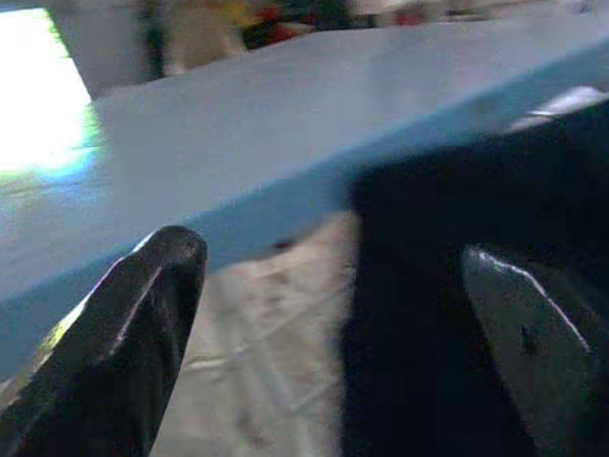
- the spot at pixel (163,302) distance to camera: 7.2 centimetres
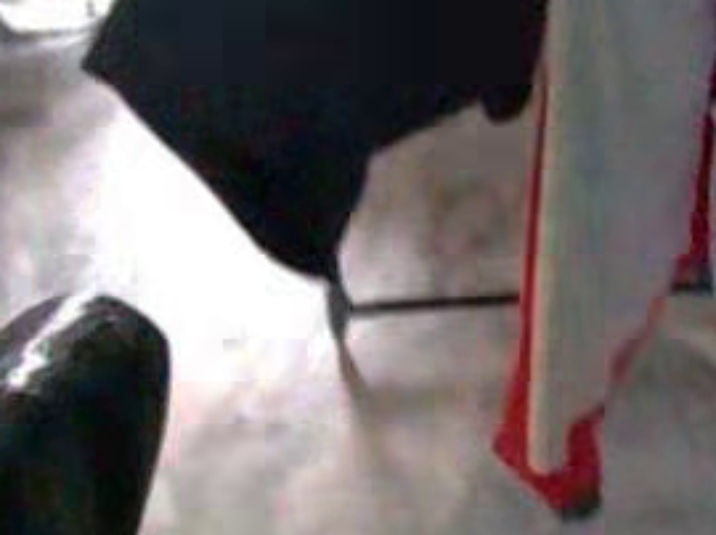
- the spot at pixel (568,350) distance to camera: 64.3 centimetres
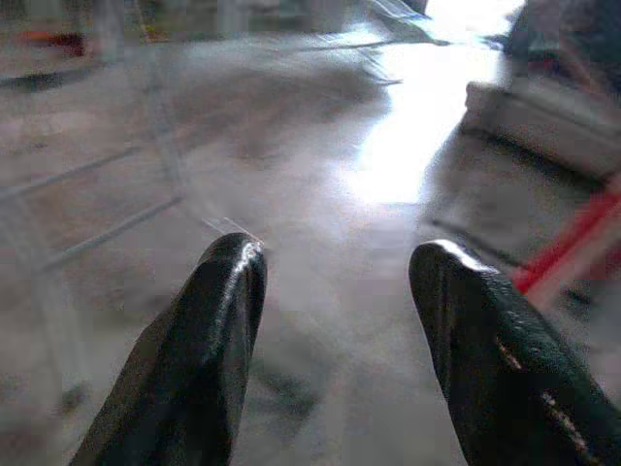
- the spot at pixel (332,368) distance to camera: 82.3 centimetres
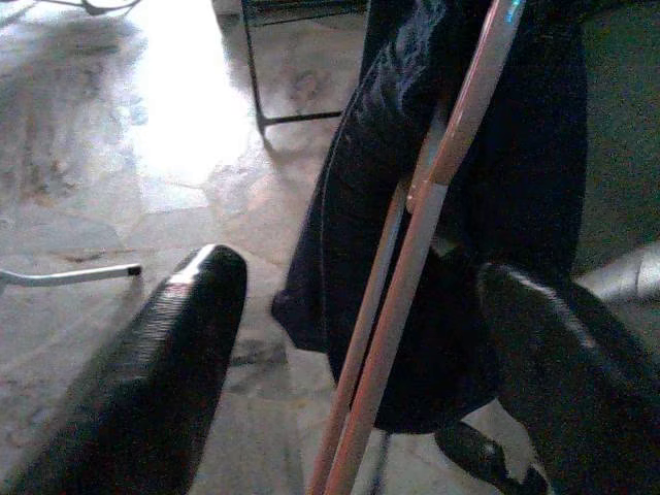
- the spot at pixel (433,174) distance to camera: 11.7 centimetres
